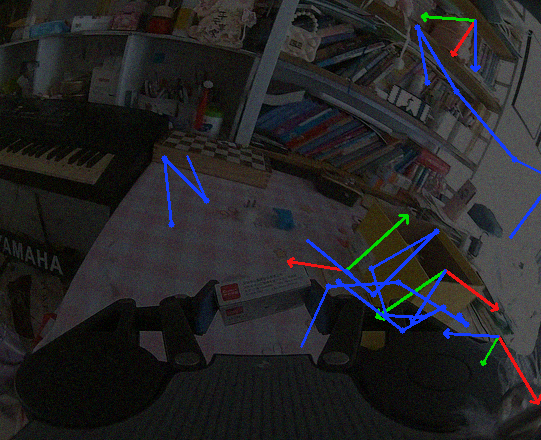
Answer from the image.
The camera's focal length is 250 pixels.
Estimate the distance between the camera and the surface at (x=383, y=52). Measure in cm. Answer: Estimated at 60.6 centimetres.
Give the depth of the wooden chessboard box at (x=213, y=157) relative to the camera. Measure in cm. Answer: 55.9 centimetres.
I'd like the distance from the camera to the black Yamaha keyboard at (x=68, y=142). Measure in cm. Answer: Somewhere near 45.7 centimetres.
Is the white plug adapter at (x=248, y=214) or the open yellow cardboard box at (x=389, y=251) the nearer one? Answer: The open yellow cardboard box is the nearer one.
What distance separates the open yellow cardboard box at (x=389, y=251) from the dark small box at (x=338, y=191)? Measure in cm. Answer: Around 32.4 centimetres, point to point.
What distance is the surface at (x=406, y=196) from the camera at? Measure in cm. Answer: Roughly 88.3 centimetres from the viewpoint.
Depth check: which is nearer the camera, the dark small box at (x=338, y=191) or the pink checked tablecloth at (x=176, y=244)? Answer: The pink checked tablecloth, by the look of it.
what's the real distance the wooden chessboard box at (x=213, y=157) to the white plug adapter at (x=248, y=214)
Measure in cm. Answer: About 18.3 centimetres, straight-line.
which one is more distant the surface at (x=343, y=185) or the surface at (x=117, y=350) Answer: My answer is the surface at (x=343, y=185).
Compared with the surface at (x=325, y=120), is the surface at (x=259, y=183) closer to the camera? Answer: yes
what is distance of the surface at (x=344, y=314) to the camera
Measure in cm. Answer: 8.5 centimetres or so.
